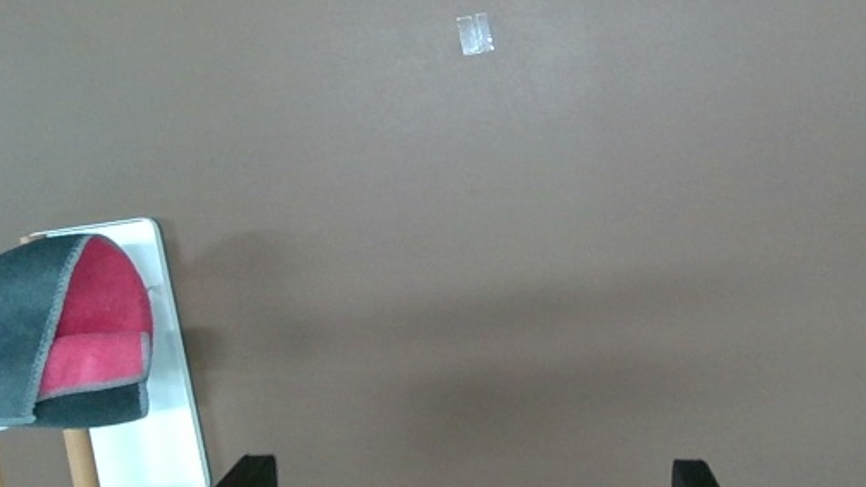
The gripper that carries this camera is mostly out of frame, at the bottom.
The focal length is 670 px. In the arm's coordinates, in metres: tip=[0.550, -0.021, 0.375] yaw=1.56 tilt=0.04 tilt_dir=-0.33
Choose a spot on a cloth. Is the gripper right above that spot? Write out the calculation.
Cloth: pixel (59, 334)
Where the gripper would land: (513, 236)
Error right in the picture: about -0.305 m
Error up in the picture: about -0.045 m
Picture right, in the arm's axes = (cos(yaw), sin(yaw)) = (cos(1.56), sin(1.56)) = (0.011, 1.000)
Picture up, in the arm's axes = (-sin(yaw), cos(yaw)) = (-1.000, 0.011)
Move = error right * picture right + error up * picture up = -0.305 * (0.011, 1.000) + (-0.045) * (-1.000, 0.011) = (0.042, -0.305) m
New position = tip + move = (0.550, -0.021) + (0.042, -0.305) = (0.592, -0.326) m
Distance to move = sqrt(0.042^2 + (-0.305)^2) = 0.308 m
Lined up (within 0.02 m)? 0.308 >= 0.02, so no
